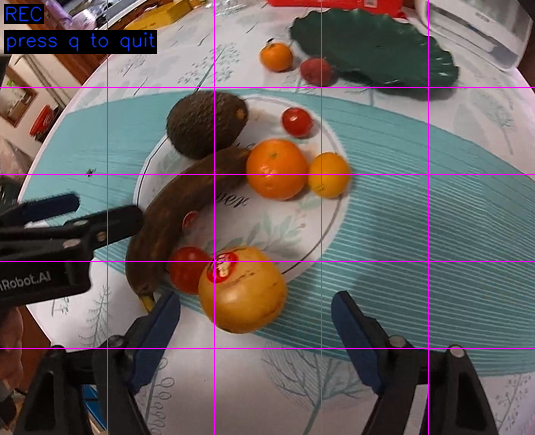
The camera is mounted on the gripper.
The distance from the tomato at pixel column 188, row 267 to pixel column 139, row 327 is three inches.
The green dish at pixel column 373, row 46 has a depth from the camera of nine inches.
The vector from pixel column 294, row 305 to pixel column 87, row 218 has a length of six inches.
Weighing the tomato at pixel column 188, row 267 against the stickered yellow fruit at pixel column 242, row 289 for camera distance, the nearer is the stickered yellow fruit.
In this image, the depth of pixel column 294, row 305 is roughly six inches.
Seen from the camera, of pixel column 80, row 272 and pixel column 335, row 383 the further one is pixel column 335, row 383.
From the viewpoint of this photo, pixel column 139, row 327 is three inches away.
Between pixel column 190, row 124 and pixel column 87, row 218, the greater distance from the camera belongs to pixel column 190, row 124.
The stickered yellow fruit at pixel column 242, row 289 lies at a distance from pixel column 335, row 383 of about four inches.
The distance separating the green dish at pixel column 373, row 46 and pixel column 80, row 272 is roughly fifteen inches.
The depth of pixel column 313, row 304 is six inches.
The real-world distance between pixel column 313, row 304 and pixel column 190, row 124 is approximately six inches.
